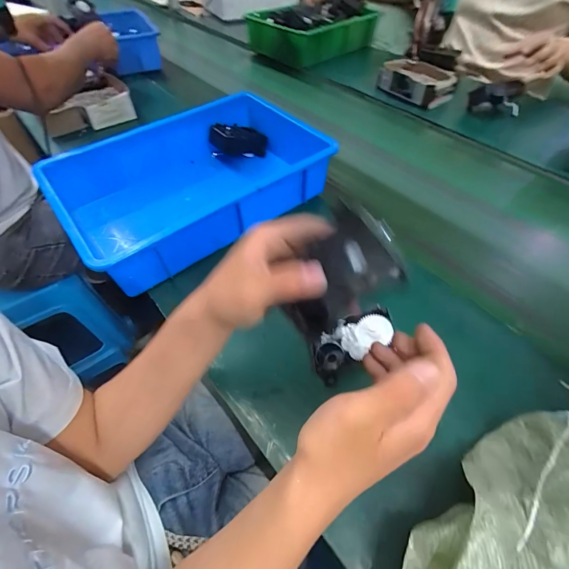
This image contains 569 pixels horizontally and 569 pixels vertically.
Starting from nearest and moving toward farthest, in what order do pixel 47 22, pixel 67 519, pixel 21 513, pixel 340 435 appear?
1. pixel 340 435
2. pixel 21 513
3. pixel 67 519
4. pixel 47 22

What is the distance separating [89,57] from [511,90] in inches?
42.74

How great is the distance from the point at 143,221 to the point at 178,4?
5.073 ft

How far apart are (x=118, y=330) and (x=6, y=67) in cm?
71.8

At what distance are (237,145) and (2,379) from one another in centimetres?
53.6

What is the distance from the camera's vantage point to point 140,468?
0.388 m

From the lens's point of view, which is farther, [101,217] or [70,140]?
[70,140]

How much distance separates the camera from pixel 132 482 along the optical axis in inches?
14.77

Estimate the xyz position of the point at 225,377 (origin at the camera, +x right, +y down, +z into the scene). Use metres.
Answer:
(-0.073, 0.114, 0.385)

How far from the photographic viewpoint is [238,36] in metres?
1.155

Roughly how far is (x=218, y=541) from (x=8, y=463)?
0.565ft

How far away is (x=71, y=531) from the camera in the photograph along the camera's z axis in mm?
268

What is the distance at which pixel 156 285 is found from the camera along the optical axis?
46.0 centimetres

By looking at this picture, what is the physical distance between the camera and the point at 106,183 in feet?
1.799

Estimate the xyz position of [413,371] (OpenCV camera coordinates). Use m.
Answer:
(0.080, 0.054, 0.194)

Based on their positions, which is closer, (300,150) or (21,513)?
(21,513)

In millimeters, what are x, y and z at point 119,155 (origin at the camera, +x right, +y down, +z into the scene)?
(-290, -226, 549)

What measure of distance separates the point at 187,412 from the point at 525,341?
0.454m

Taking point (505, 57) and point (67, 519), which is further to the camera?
point (505, 57)

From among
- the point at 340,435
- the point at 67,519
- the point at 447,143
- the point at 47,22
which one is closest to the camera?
the point at 340,435

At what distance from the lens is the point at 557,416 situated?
28.7 centimetres

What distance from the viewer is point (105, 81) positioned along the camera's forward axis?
829mm

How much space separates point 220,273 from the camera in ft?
0.896
